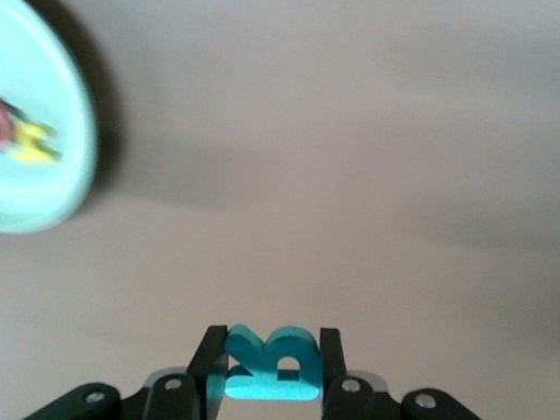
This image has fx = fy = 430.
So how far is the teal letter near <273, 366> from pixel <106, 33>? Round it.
0.25 m
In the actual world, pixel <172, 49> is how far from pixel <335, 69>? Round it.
0.11 m
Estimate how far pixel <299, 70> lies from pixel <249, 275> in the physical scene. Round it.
0.17 m
